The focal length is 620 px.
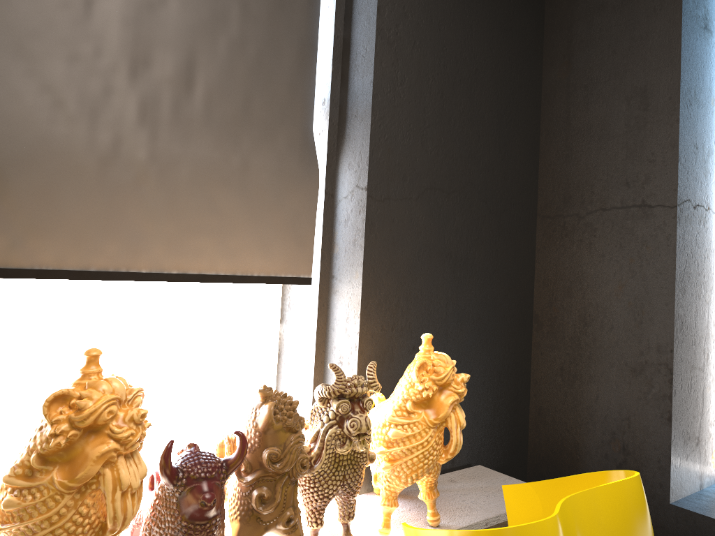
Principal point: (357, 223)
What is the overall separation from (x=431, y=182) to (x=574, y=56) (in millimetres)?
1041

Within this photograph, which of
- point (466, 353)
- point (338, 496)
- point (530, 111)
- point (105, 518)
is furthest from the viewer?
point (530, 111)

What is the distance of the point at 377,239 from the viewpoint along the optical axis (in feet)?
7.99

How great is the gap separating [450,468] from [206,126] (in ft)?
5.78

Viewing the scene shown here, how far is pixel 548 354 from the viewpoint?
2.98m

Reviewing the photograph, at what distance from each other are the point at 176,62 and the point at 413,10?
3.33 feet

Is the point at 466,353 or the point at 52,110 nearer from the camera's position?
the point at 52,110

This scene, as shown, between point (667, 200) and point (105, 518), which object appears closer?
point (105, 518)

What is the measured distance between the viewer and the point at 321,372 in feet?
8.28

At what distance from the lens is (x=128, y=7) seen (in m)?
2.06

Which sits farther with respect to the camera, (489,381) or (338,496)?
(489,381)

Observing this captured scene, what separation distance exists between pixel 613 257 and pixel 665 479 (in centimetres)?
93

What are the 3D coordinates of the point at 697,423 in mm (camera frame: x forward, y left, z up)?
(2661, -1466, -862)

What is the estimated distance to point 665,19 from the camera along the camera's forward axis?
2.67 m

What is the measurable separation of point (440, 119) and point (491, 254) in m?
0.68

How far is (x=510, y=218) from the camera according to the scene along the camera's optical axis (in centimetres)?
296

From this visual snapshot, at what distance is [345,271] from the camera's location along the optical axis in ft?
8.09

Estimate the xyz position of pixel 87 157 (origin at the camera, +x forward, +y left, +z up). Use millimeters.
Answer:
(1959, 856, 209)

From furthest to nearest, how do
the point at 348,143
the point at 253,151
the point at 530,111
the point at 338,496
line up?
the point at 530,111
the point at 348,143
the point at 253,151
the point at 338,496

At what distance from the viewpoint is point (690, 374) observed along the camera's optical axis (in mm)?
2621

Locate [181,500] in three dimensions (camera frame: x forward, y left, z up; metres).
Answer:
(1.46, 0.42, -0.65)

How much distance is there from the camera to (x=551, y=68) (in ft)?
10.2

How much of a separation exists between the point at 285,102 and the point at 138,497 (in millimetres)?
1530
